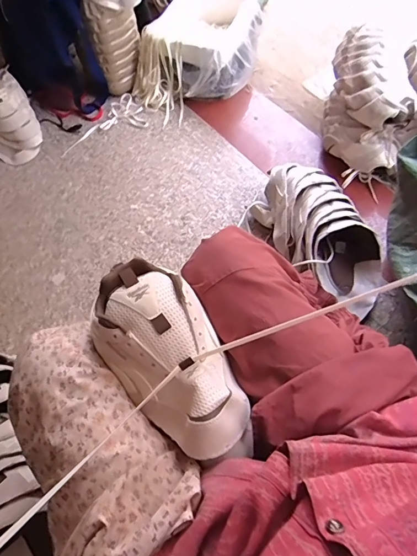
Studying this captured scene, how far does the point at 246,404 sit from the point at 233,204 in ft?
2.404

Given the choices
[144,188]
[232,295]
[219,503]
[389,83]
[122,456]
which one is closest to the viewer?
[219,503]

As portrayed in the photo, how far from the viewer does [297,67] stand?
1.392 metres

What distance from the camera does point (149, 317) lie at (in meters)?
0.409

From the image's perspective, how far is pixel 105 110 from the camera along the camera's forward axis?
128.4cm

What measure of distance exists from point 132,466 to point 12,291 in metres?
0.761

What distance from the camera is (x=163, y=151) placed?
3.863 feet

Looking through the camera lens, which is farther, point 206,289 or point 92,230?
point 92,230

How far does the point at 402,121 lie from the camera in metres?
0.930

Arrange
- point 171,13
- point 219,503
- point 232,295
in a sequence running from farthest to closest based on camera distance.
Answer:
point 171,13, point 232,295, point 219,503

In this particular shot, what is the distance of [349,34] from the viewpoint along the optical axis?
108.7 centimetres

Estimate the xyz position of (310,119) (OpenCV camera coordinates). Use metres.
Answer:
(0.331, -0.515, 1.257)

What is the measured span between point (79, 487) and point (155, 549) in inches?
3.58

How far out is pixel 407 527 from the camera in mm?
222

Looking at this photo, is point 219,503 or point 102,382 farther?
point 102,382

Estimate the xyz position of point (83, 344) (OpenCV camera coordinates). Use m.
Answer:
(-0.144, 0.076, 0.443)

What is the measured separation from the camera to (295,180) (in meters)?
0.914

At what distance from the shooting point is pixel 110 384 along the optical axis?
16.50 inches

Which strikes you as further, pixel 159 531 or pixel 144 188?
pixel 144 188

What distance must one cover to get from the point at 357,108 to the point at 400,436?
0.848m

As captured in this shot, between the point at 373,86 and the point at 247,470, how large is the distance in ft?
3.000

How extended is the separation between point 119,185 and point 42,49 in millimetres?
550

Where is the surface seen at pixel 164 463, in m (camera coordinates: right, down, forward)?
(-0.044, 0.185, 0.387)
